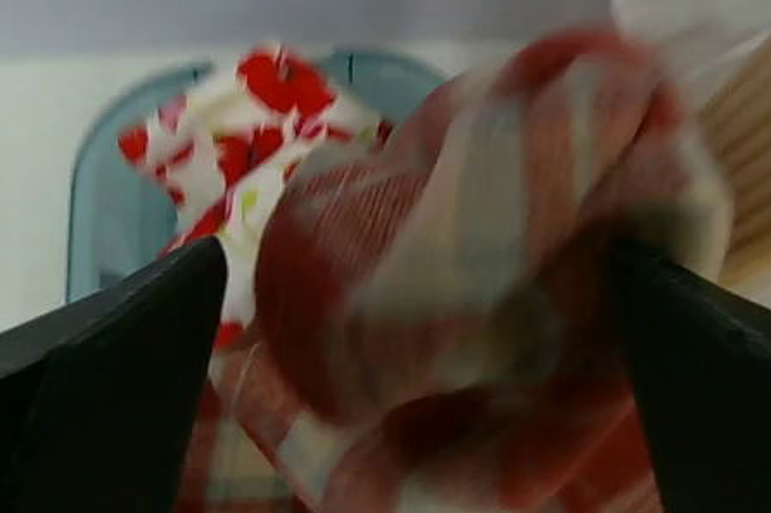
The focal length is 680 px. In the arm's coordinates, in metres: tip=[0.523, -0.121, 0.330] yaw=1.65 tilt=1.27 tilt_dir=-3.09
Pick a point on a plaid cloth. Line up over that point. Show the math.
Plaid cloth: at (424, 375)
Going straight down, the gripper lands at: (421, 257)
Offset right in the picture ≈ 0.001 m
Offset up in the picture ≈ -0.026 m
Picture right, in the arm's axes = (cos(yaw), sin(yaw)) = (cos(1.65), sin(1.65)) = (-0.079, 0.997)
Picture up, in the arm's axes = (-sin(yaw), cos(yaw)) = (-0.997, -0.079)
Move = offset right × picture right + offset up × picture up = 0.001 × (-0.079, 0.997) + (-0.026) × (-0.997, -0.079) = (0.026, 0.003) m
Target = tip + move = (0.523, -0.121) + (0.026, 0.003) = (0.549, -0.118) m
Length of the move = √(0.026² + 0.003²) = 0.026 m
Lined up already (within 0.02 m)? 0.026 ≥ 0.02, so no
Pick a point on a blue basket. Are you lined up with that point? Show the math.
Blue basket: at (121, 215)
Going straight down, the gripper lands at: (421, 257)
Offset right in the picture ≈ -0.164 m
Offset up in the picture ≈ 0.098 m
Picture right, in the arm's axes = (cos(yaw), sin(yaw)) = (cos(1.65), sin(1.65)) = (-0.079, 0.997)
Picture up, in the arm's axes = (-sin(yaw), cos(yaw)) = (-0.997, -0.079)
Move = offset right × picture right + offset up × picture up = -0.164 × (-0.079, 0.997) + 0.098 × (-0.997, -0.079) = (-0.085, -0.171) m
Target = tip + move = (0.523, -0.121) + (-0.085, -0.171) = (0.438, -0.292) m
Length of the move = √((-0.085)² + (-0.171)²) = 0.191 m
Lined up (within 0.02 m)? 0.191 ≥ 0.02, so no
